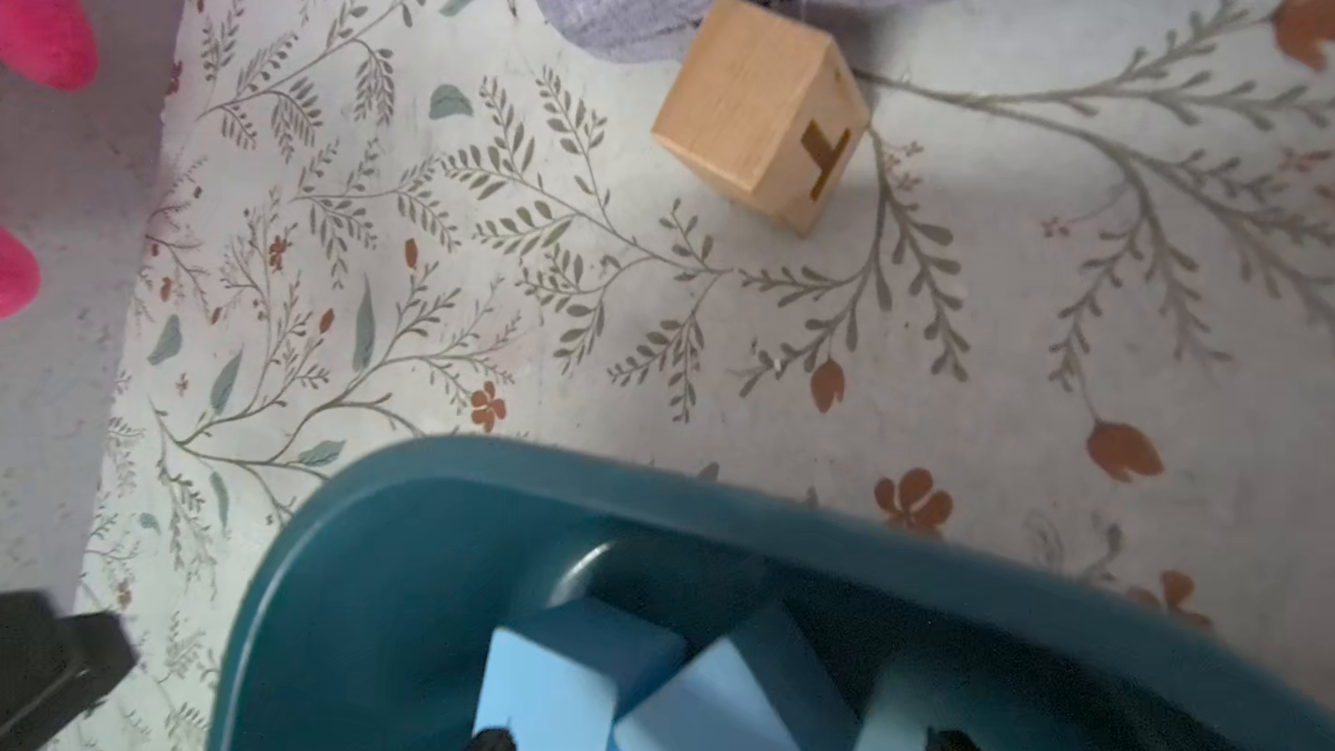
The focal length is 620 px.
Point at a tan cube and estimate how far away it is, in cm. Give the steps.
Position in the image: (761, 117)
Endpoints: (683, 64), (852, 154)
Size in the image = √((852 − 683)² + (154 − 64)²) = 191 px
Actual size ≈ 4.0 cm
Depth = focal length × actual size / size in the image = 620 × 4.0 / 191 = 13.0 cm
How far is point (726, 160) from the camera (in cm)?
12.2
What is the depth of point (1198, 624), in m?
0.106
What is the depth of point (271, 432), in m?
0.245
